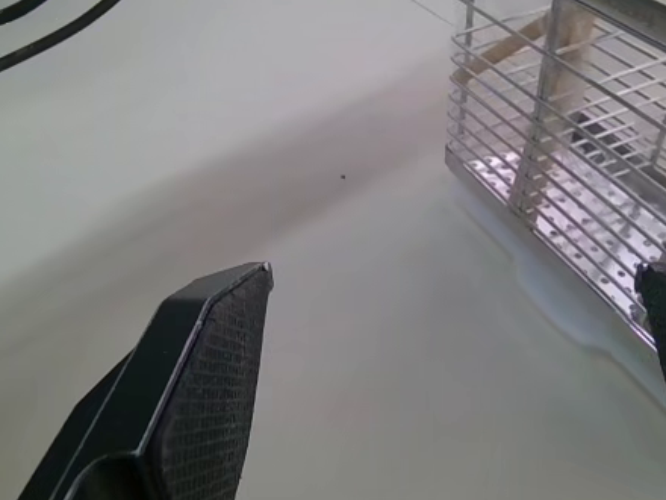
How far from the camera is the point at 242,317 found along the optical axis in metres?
0.09

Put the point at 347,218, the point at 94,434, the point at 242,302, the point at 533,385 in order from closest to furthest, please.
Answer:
1. the point at 94,434
2. the point at 242,302
3. the point at 533,385
4. the point at 347,218

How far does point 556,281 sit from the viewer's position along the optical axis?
0.28 m

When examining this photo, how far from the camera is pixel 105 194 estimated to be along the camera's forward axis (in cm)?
34.4

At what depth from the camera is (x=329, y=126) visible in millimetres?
380

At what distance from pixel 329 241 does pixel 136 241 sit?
10.0cm

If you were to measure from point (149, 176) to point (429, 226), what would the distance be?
166mm

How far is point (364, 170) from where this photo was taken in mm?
346

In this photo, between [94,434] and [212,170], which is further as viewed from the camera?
[212,170]

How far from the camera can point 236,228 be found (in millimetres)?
319

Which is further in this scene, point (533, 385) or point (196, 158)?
point (196, 158)

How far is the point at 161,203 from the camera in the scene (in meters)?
0.34

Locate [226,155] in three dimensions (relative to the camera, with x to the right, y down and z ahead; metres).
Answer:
(-0.064, -0.057, 0.365)

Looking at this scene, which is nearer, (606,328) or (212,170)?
(606,328)

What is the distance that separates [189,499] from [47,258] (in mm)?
279

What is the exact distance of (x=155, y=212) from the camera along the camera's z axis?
1.087 feet

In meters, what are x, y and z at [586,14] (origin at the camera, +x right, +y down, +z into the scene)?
(0.092, -0.085, 0.209)

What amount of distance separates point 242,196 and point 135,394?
0.28m

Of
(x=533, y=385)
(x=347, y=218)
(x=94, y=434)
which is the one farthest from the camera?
(x=347, y=218)

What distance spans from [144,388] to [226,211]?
0.27 metres

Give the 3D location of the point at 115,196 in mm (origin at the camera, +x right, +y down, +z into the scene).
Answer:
(-123, -30, 342)

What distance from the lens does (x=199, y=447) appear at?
0.224 ft

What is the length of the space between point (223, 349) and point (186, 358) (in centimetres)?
1.1
